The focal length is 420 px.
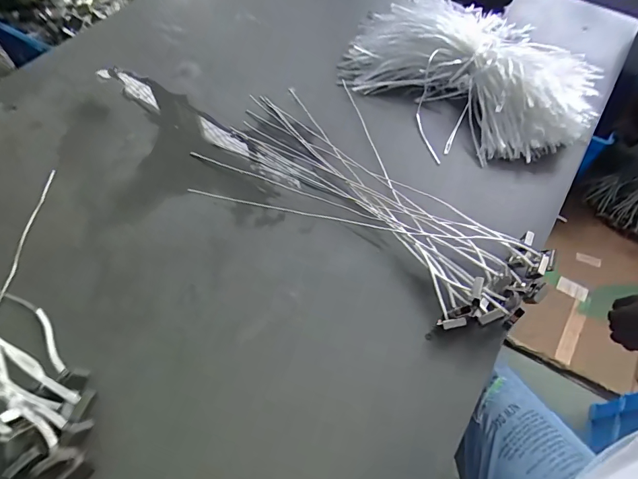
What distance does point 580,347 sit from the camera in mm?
1292

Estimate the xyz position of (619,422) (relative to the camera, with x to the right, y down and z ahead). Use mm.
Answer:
(782, 475, 1086)

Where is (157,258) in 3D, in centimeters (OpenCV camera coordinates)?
(-23.0, 2.7, 59.2)

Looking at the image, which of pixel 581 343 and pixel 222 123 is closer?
pixel 222 123

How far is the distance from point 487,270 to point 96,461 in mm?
549

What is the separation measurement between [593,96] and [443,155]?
294mm

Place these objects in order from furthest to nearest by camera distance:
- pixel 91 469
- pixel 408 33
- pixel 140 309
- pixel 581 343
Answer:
pixel 581 343 > pixel 408 33 > pixel 140 309 > pixel 91 469

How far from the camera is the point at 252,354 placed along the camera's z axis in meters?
0.555

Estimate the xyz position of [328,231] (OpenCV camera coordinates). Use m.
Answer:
(0.015, -0.012, 0.654)

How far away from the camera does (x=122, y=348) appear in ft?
1.771

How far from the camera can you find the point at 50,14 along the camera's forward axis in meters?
1.003

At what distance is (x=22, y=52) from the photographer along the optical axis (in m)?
1.121

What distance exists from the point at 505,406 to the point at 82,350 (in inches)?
23.04

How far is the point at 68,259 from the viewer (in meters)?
0.668

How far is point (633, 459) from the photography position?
269 mm

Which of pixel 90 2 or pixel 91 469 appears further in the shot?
pixel 90 2

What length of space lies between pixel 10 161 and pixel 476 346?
31.12 inches

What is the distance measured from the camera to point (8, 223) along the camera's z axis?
655 mm

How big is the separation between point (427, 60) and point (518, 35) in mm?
308

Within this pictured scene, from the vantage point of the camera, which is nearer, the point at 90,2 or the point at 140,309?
the point at 140,309

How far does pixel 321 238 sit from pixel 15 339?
1.410 ft

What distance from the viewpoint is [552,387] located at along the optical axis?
139.9 centimetres

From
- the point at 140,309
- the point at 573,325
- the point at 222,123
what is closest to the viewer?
the point at 140,309
